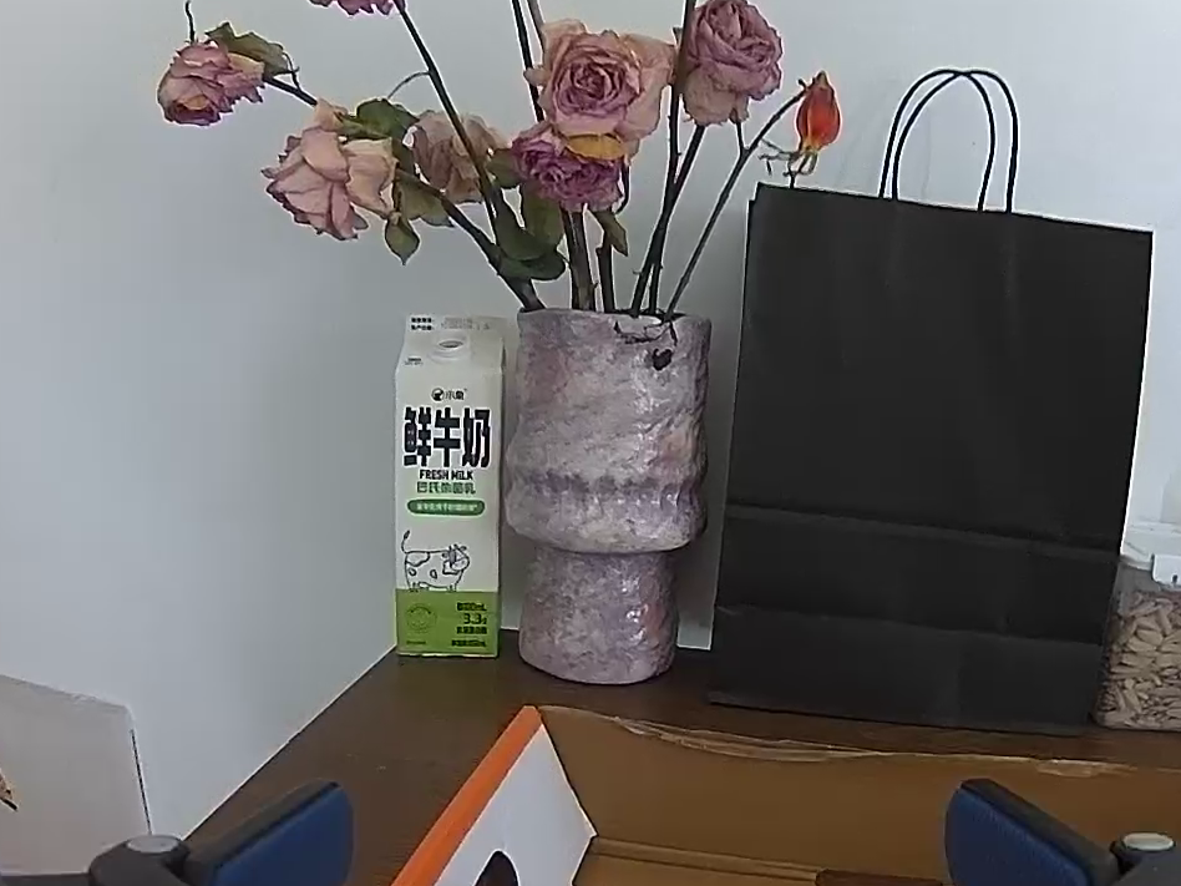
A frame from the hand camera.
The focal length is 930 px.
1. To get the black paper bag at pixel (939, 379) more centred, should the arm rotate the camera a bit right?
Yes
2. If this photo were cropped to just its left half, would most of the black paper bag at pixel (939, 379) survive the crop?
No
